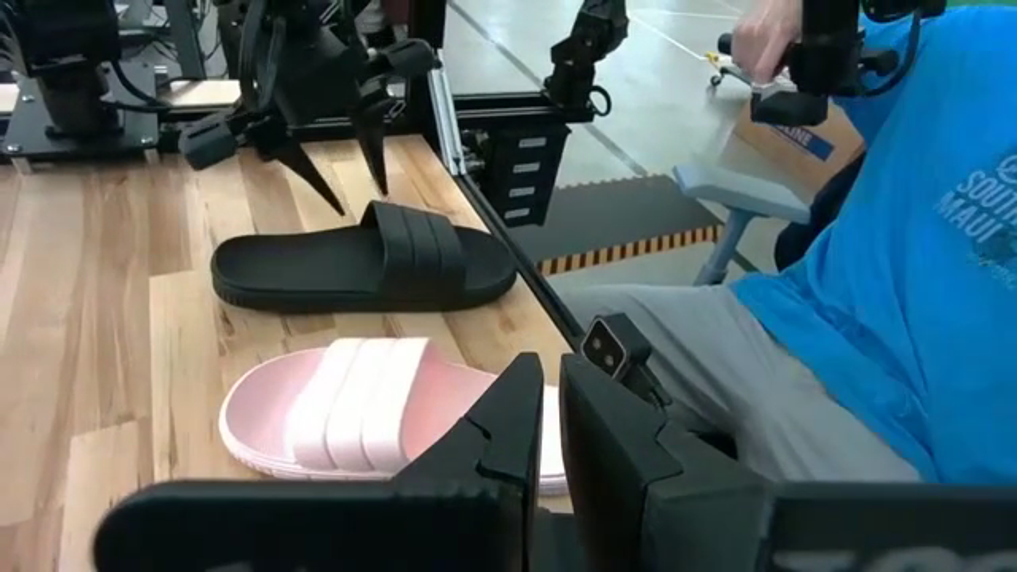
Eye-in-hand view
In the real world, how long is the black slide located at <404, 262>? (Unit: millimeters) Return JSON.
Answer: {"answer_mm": 253}
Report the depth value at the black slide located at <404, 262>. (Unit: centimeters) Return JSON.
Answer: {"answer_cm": 42.0}
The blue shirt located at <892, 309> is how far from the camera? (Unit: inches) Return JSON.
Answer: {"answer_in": 22.9}
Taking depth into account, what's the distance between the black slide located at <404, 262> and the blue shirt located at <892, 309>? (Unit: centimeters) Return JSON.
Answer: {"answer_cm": 54.7}
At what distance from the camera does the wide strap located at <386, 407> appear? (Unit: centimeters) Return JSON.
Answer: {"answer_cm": 30.9}
